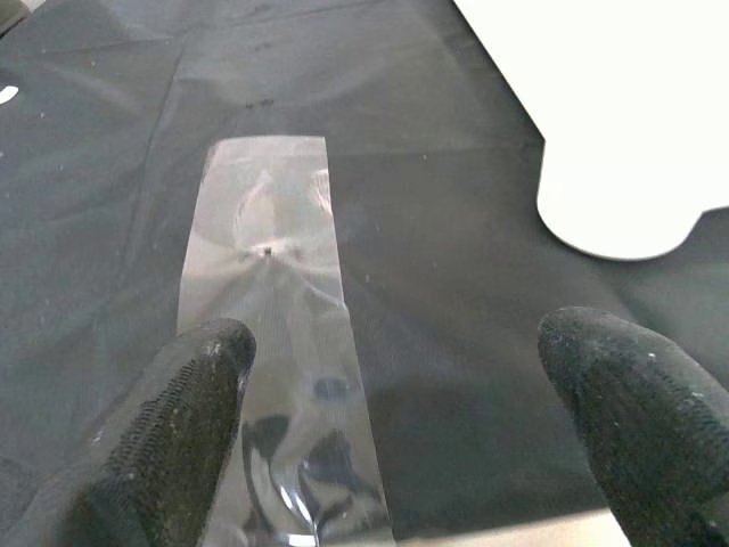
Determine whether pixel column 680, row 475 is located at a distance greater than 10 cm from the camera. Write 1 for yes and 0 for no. 0
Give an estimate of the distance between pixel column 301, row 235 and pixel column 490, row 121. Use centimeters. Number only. 13.0
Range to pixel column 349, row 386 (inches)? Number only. 6.2
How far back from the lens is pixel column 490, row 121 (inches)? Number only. 10.0
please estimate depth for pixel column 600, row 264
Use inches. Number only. 7.3
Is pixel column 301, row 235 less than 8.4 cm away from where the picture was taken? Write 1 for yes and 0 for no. 0
